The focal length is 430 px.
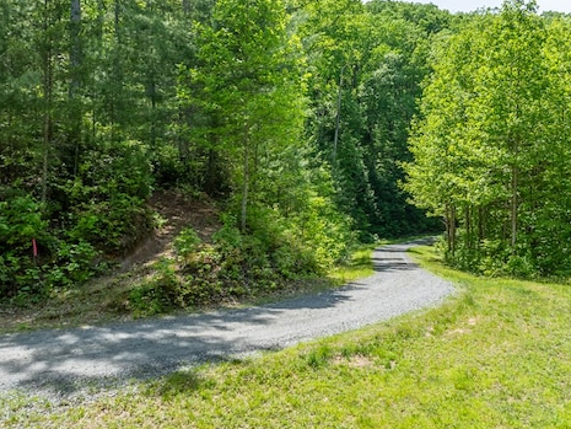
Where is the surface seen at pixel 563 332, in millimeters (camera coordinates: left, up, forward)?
(-6007, -2551, 8948)

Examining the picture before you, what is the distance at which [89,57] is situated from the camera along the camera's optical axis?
12622mm

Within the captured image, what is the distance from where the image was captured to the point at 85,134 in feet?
45.3

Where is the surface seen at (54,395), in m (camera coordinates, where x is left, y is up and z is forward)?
(3.03, -2.39, 6.05)

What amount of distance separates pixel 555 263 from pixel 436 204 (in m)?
8.81

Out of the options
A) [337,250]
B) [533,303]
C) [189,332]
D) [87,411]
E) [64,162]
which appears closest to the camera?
[87,411]

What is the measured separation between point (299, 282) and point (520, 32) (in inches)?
492

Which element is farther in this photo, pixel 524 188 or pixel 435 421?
pixel 524 188

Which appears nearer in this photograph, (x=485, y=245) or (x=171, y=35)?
(x=171, y=35)

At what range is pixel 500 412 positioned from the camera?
6078 mm

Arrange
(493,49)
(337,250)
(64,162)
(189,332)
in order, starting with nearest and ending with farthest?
(189,332) → (64,162) → (493,49) → (337,250)

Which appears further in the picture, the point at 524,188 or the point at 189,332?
the point at 524,188

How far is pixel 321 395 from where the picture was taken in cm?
647

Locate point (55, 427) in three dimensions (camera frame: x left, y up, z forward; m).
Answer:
(2.69, -2.51, 5.42)

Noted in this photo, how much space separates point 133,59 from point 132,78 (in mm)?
799

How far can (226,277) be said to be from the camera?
475 inches

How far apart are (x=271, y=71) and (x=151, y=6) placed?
6.55 m

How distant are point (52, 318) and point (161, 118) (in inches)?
312

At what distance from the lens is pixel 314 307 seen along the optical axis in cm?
1094

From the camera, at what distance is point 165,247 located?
44.5 ft

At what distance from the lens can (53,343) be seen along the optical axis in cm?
807

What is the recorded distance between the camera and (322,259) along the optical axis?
16.3 meters

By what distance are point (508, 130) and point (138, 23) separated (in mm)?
13668
